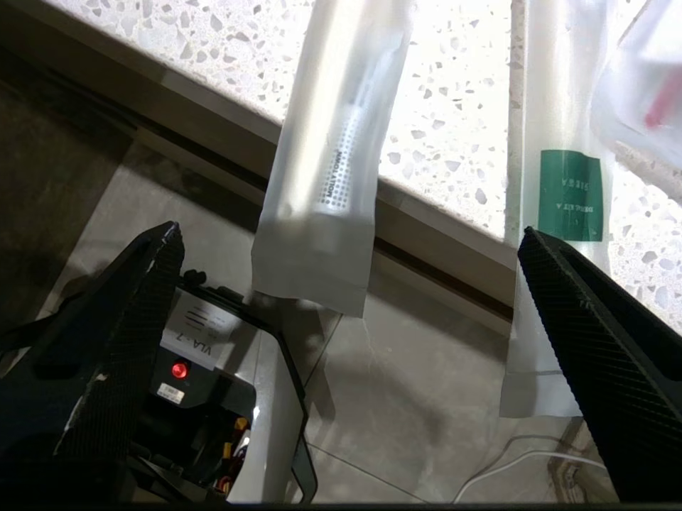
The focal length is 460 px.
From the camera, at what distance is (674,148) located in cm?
15.6

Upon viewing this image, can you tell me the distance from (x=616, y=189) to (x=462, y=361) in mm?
933

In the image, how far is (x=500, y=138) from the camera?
0.16m

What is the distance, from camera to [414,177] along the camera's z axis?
0.524ft

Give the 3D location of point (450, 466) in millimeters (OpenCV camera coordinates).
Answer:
(245, 473, 1033)

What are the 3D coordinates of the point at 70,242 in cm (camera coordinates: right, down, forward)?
(-56.8, -2.8, 93.6)

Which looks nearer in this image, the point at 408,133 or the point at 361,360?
the point at 408,133

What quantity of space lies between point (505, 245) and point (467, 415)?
97.7cm

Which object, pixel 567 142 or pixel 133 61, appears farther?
pixel 133 61

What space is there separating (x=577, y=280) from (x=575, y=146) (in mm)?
75

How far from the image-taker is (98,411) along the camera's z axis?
69 mm

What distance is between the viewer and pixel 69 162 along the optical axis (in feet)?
2.60

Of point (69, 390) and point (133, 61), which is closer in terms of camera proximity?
point (69, 390)

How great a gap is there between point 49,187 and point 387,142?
815 millimetres

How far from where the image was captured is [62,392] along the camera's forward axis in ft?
0.21

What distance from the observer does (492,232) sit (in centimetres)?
16.2

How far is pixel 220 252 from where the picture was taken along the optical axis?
998 mm

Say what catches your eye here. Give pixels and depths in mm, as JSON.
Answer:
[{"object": "long packets", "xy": [333, 143], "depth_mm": 145}]
